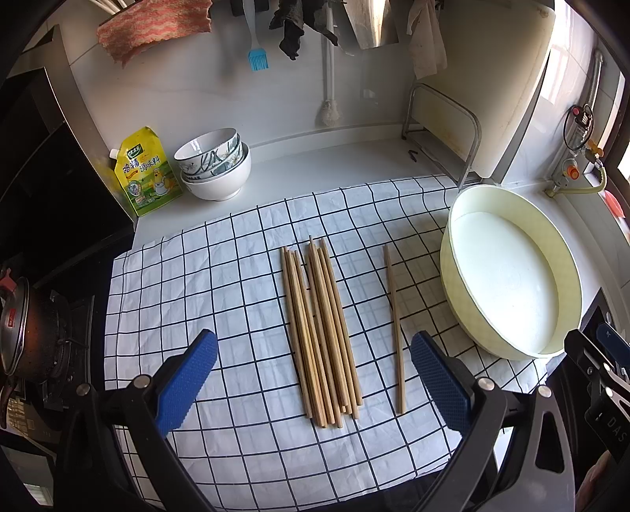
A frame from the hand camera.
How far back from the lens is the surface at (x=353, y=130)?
That's 484 mm.

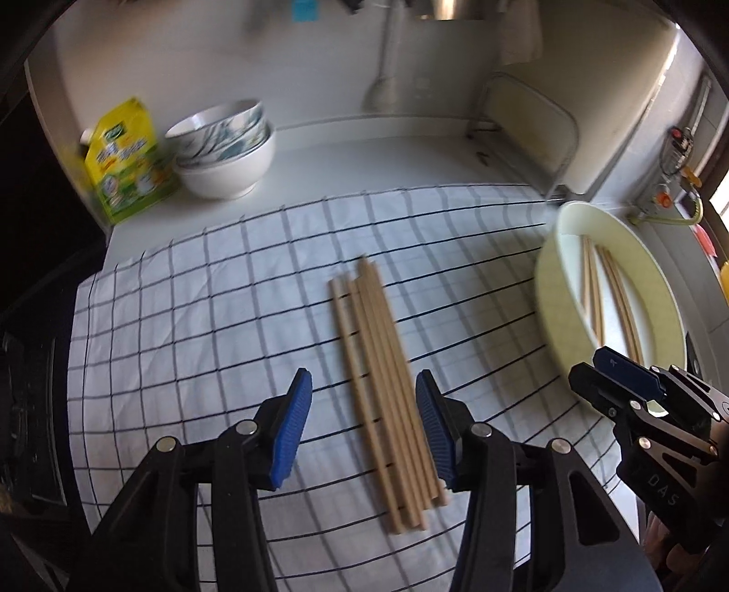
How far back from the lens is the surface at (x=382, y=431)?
That's 207 mm.

